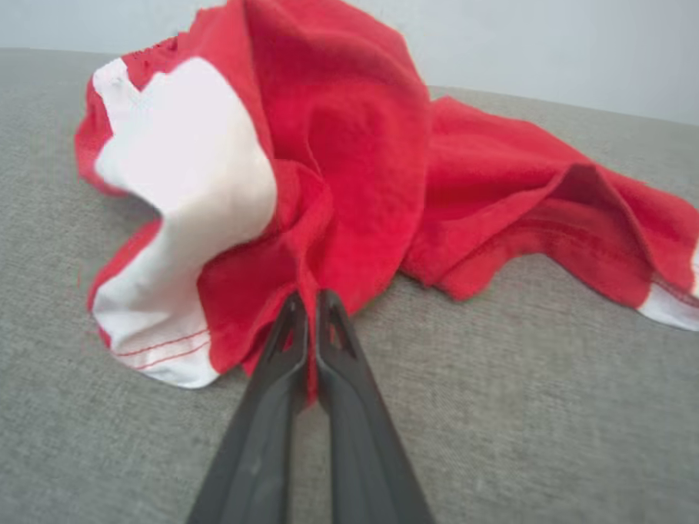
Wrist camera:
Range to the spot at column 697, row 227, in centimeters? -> The spot at column 697, row 227 sits about 14.5cm away.
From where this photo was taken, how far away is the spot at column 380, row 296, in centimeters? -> 14.1cm from the camera.
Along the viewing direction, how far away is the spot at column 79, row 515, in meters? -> 0.093m.
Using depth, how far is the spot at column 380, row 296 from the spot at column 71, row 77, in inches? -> Roughly 12.2in.
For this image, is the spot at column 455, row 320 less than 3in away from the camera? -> no
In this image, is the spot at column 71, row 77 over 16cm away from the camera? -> yes
